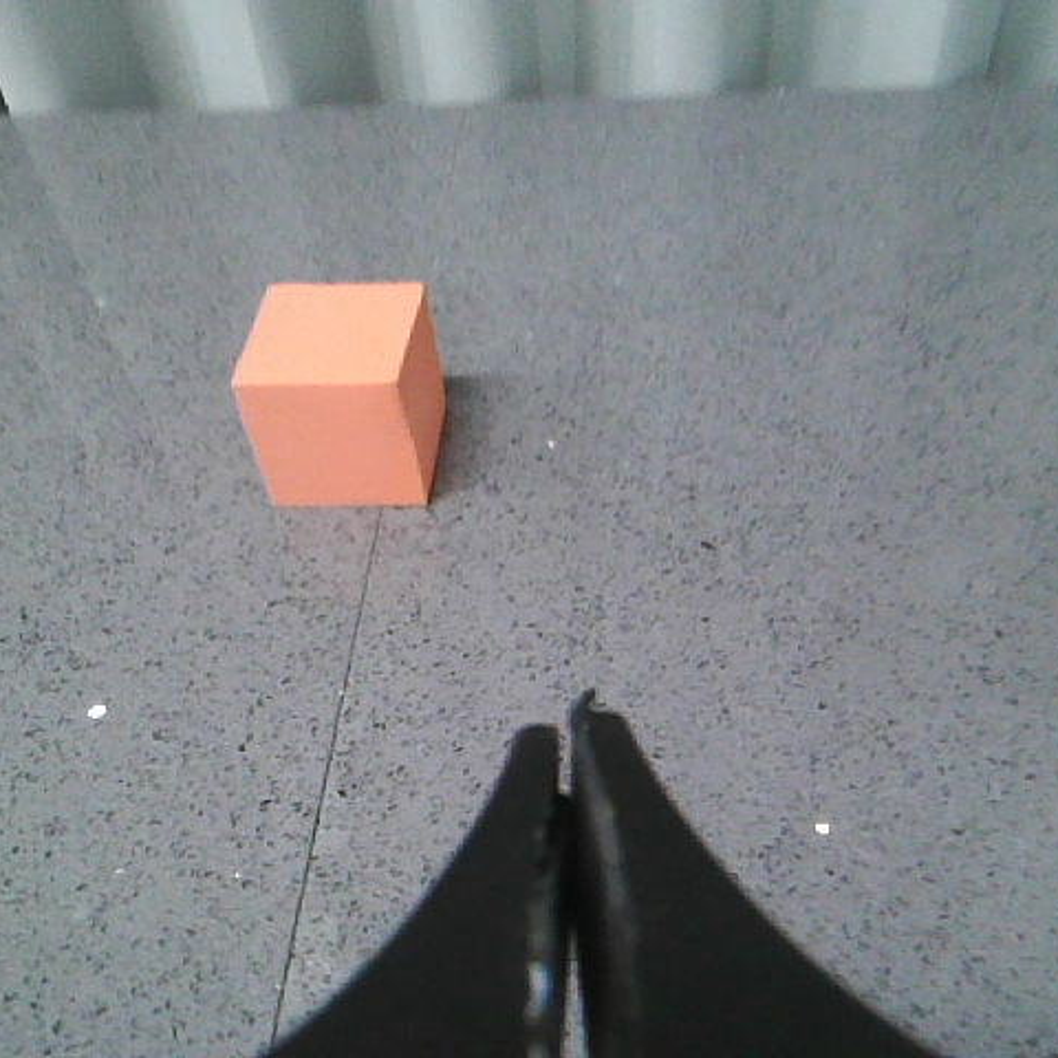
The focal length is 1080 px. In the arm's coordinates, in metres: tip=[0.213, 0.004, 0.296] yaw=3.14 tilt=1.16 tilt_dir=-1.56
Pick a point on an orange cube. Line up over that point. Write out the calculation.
Orange cube: pixel (336, 384)
Going straight down, the gripper lands: below the image
Offset right in the image ~ -0.082 m
Offset up in the image ~ 0.237 m
Image right, in the arm's axes = (cos(yaw), sin(yaw)) = (cos(3.14), sin(3.14)) = (-1.000, 0.002)
Image up, in the arm's axes = (-sin(yaw), cos(yaw)) = (-0.002, -1.000)
Move = offset right * image right + offset up * image up = -0.082 * (-1.000, 0.002) + 0.237 * (-0.002, -1.000) = (0.082, -0.237) m
Goal = tip + move = (0.213, 0.004) + (0.082, -0.237) = (0.295, -0.233) m
Distance to move = sqrt(0.082**2 + (-0.237)**2) = 0.251 m
Lined up before moving (within 0.02 m)? 0.251 >= 0.02, so no
